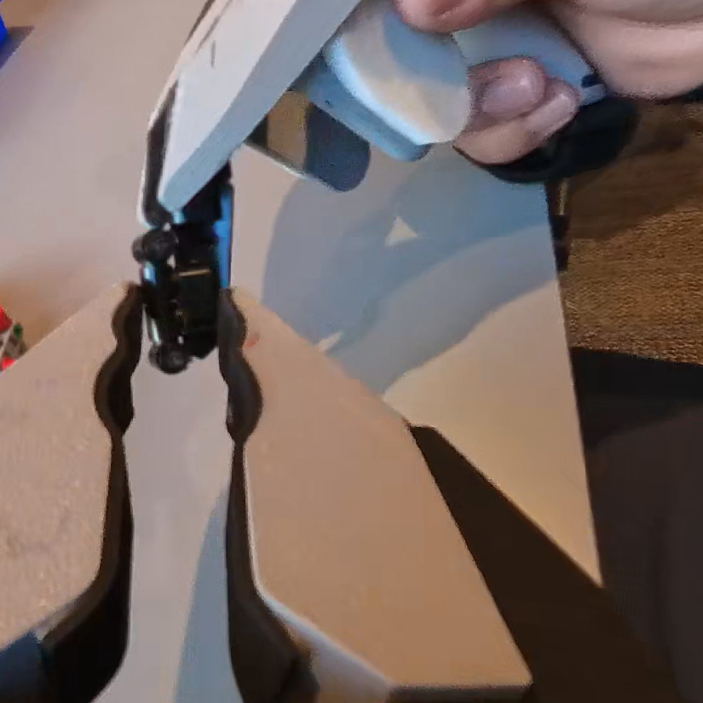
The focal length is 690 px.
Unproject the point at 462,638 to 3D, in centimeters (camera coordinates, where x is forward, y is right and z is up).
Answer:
(7.2, 1.0, -2.8)

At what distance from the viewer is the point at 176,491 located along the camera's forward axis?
0.20 m

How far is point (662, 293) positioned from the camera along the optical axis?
1.05m

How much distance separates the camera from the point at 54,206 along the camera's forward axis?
11.41 inches

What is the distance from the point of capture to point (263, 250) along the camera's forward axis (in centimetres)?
25.3

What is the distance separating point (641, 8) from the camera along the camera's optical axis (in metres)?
0.20

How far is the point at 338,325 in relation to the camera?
229 millimetres

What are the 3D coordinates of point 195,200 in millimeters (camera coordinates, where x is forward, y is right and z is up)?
(142, -34, 32)

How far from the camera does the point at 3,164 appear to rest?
31.7 centimetres

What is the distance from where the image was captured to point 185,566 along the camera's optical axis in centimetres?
18.6

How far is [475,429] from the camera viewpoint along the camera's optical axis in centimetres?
20.2
